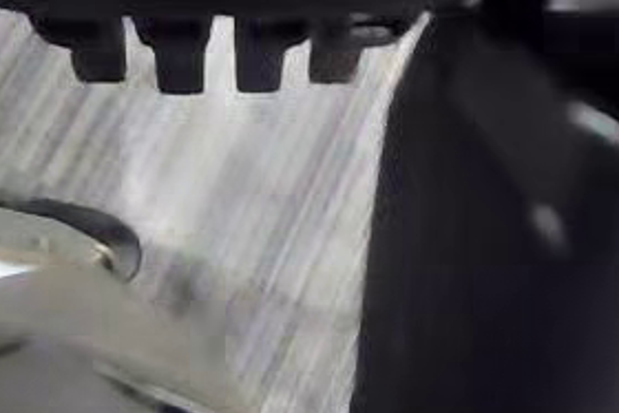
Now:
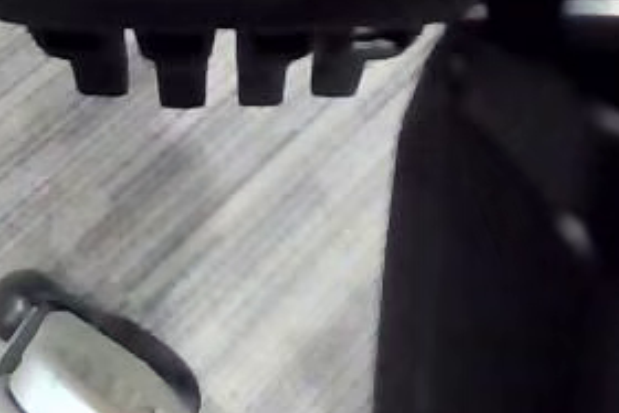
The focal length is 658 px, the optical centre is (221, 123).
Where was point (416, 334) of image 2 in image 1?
on the gripper
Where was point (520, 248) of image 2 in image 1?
on the gripper
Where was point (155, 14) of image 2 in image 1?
on the gripper
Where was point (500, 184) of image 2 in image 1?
on the gripper
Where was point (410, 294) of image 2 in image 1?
on the gripper
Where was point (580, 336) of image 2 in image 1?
on the gripper
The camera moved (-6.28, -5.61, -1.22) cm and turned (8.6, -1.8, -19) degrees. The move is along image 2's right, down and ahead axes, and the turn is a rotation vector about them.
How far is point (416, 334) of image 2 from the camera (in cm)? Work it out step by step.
Same point in image 1: it moves with the camera, so can't triangulate
Depth ~ 6.3 cm
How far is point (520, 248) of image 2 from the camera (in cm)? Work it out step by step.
Same point in image 1: it moves with the camera, so can't triangulate
Depth ~ 5.2 cm
